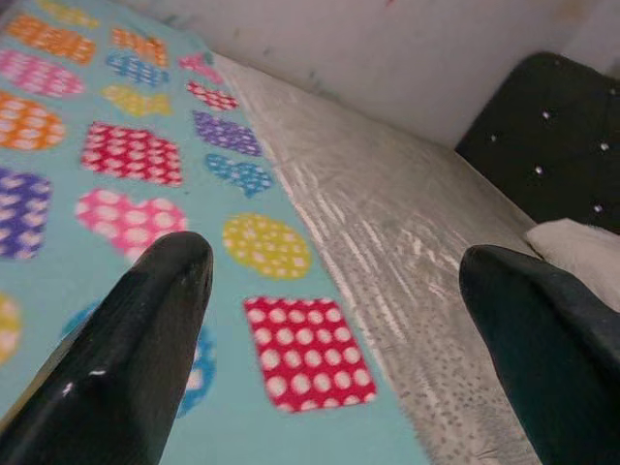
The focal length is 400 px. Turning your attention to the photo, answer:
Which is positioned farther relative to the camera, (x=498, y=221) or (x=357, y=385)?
(x=498, y=221)

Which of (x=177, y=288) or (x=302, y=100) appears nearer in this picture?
(x=177, y=288)

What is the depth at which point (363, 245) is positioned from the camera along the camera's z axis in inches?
27.46

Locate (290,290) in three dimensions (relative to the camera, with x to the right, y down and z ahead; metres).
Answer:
(-0.035, 0.074, 0.502)

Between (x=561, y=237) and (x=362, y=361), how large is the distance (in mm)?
999

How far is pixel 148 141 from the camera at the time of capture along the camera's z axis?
0.62 meters

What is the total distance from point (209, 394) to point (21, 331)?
0.16 m

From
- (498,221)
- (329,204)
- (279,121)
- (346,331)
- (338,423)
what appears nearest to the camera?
(338,423)

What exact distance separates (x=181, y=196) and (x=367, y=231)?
353mm

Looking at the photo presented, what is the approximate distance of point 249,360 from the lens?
38.8 centimetres

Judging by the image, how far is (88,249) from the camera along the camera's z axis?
0.40 meters

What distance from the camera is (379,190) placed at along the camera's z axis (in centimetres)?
95.6

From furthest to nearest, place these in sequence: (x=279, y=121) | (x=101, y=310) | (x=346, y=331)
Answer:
(x=279, y=121)
(x=346, y=331)
(x=101, y=310)

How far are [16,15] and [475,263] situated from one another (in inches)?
37.49

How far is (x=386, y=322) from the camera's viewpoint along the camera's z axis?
0.55 metres

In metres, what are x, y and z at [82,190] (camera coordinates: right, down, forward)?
(-0.281, -0.050, 0.465)

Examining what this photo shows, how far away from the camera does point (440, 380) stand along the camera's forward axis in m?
0.51

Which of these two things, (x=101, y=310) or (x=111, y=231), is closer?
(x=101, y=310)

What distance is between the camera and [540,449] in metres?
0.07

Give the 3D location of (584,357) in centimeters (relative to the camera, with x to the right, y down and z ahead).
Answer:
(4.1, 2.0, 6.1)

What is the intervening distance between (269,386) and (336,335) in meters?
0.12

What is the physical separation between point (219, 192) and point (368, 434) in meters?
0.40

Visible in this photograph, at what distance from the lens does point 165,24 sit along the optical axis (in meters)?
1.17
